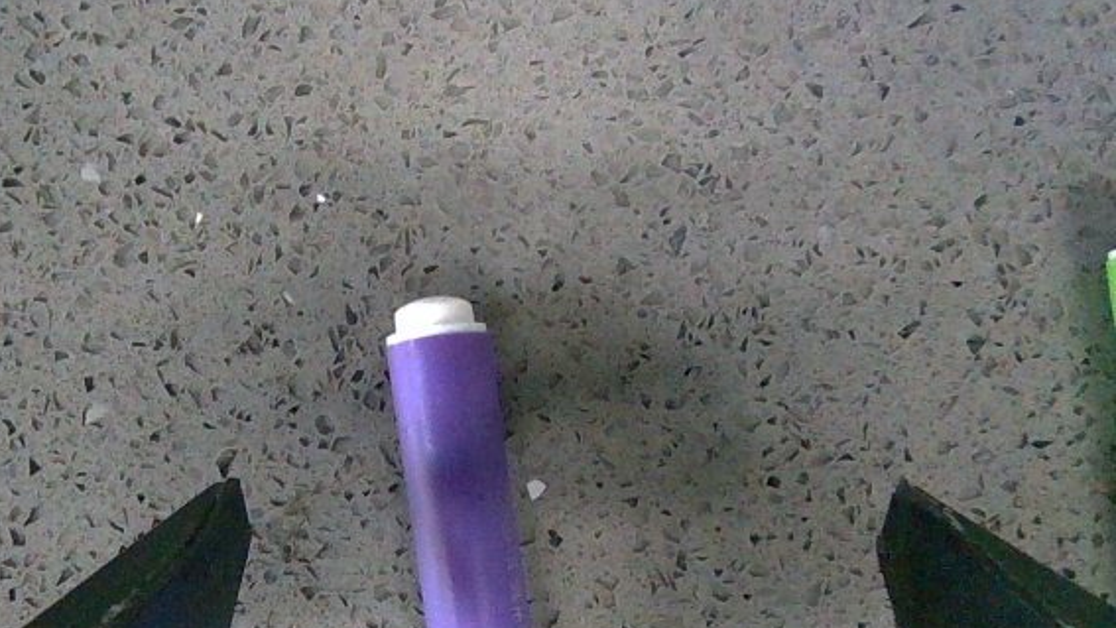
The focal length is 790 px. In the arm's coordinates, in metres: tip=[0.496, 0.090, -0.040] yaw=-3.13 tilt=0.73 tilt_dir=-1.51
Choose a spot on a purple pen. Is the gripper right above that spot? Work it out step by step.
Purple pen: at (465, 597)
Going straight down, the gripper lands at: (544, 516)
Error right in the image ≈ -0.012 m
Error up in the image ≈ -0.012 m
Image right, in the arm's axes = (cos(yaw), sin(yaw)) = (cos(-3.13), sin(-3.13)) = (-1.000, -0.012)
Image up, in the arm's axes = (-sin(yaw), cos(yaw)) = (0.012, -1.000)
Move = error right × image right + error up × image up = -0.012 × (-1.000, -0.012) + (-0.012) × (0.012, -1.000) = (0.012, 0.012) m
Goal = tip + move = (0.496, 0.090) + (0.012, 0.012) = (0.508, 0.102) m
Distance to move = √(0.012² + 0.012²) = 0.017 m
Lined up (within 0.02 m)? 0.017 < 0.02, so yes
